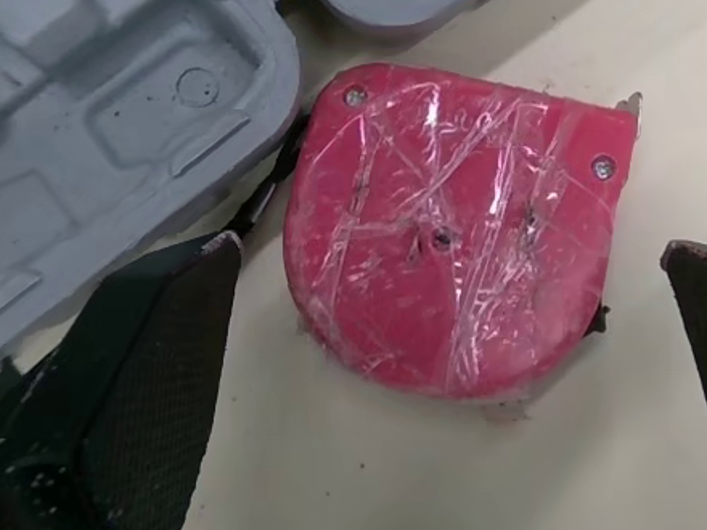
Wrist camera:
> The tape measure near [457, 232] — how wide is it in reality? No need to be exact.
It measures about 57 mm.
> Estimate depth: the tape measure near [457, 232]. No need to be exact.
107 mm, roughly.
